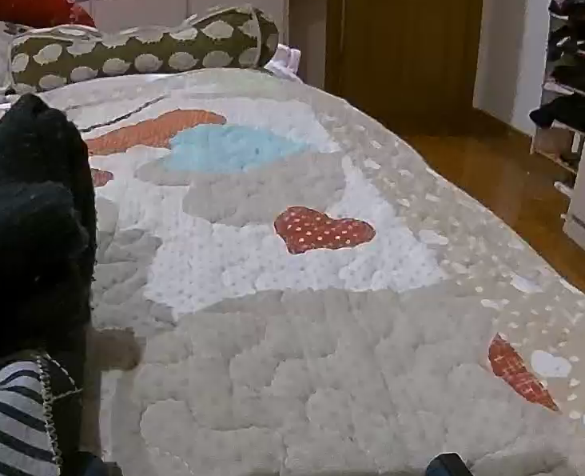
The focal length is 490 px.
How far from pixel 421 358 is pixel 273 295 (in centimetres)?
5.7

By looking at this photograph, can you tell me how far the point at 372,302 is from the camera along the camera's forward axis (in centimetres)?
17.3

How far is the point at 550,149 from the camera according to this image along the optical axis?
6.551 ft

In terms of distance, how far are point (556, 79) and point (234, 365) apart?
2.17m

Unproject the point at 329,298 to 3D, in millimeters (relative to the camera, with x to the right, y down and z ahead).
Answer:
(13, 21, 174)

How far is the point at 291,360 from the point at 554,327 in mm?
101

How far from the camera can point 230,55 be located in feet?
2.27

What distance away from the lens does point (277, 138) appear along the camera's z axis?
33.7 cm

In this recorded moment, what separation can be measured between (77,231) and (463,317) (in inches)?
5.09

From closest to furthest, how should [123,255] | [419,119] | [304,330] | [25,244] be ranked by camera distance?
[25,244]
[304,330]
[123,255]
[419,119]

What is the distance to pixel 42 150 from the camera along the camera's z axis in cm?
13.2

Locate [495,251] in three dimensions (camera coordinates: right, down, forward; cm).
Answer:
(10.0, 0.4, 23.1)

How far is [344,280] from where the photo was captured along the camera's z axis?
187 millimetres

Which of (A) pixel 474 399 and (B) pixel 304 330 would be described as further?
(B) pixel 304 330

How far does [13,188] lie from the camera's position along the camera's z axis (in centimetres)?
11.1

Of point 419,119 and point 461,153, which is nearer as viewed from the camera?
point 461,153

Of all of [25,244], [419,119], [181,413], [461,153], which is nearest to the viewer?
[25,244]

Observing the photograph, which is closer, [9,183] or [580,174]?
[9,183]

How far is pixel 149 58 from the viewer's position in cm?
68.0

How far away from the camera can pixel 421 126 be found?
9.041 ft

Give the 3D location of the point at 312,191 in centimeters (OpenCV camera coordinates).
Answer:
(1.0, -2.5, 26.3)

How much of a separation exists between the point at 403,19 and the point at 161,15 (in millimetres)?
1420
